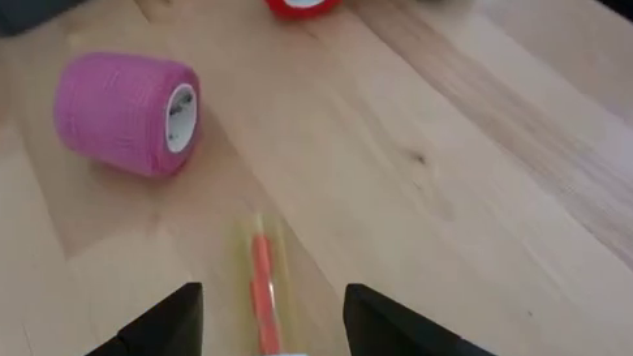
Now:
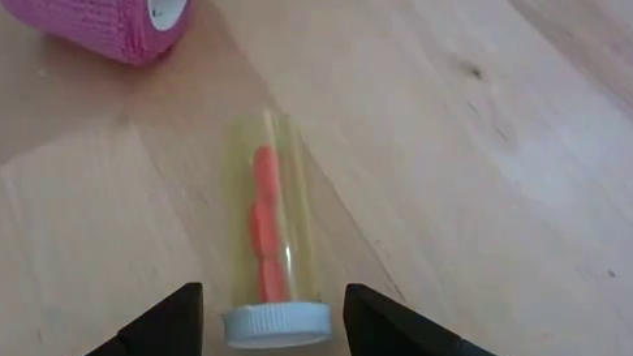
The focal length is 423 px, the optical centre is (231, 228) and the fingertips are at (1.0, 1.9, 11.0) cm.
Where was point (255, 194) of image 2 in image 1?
[253, 273]
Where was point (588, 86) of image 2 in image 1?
[510, 164]
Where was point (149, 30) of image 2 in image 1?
[166, 153]
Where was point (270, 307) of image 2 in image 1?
out of view
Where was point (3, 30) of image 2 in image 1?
[64, 162]
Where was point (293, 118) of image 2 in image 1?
[280, 206]
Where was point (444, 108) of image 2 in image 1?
[396, 191]
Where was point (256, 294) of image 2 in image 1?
[257, 350]
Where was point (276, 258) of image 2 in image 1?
[270, 322]
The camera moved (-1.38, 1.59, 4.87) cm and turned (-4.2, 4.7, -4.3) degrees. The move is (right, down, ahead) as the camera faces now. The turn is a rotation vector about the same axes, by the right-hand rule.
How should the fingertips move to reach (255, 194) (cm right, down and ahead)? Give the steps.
Match in image 1: (253, 273)
Lens distortion: small
Without the rotation = (253, 273) rotated by (4.2, -4.7, 4.3) degrees = (216, 242)
Disparity in y = 242 - 194 = 48 px
Pixels from centre = 242 - 228 = 14 px
Depth = (focal length · move down - pixels from centre · move ahead) / disparity = (423 · 1.59 - 14 · 4.87) / 48 = (672.57 - 68.18) / 48 = 604.39 / 48 = 12.6 cm
Right of the camera = (x - centre x) · depth / focal length = (255 - 231) · 12.6 / 423 = 0.7 cm
Down from the camera = (y - centre y) · depth / focal length = (194 - 228) · 12.6 / 423 = -1.0 cm
From the fingertips = (right, down, depth) - fingertips = (0.7, -1.0, 12.6) - (1.0, 1.9, 11.0) = (-0.3, -2.9, 1.6) cm
Between the fingers? no
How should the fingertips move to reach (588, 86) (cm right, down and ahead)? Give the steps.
Match in image 1: (510, 164)
Lens distortion: small
Without the rotation = (510, 164) rotated by (4.2, -4.7, 4.3) degrees = (470, 155)
Disparity in x = 470 - 588 = -118 px
Pixels from centre = 470 - 231 = 239 px
Depth = (focal length · move right - pixels from centre · move ahead) / disparity = (423 · (-1.38) - 239 · 4.87) / (-118) = (-583.74 - 1163.93) / (-118) = -1747.67 / (-118) = 14.8 cm
Right of the camera ≈ 12.7 cm
Down from the camera ≈ -5.0 cm
From the fingertips = (right, down, depth) - fingertips = (12.7, -5.0, 14.8) - (1.0, 1.9, 11.0) = (11.7, -6.9, 3.8) cm
Between the fingers? no
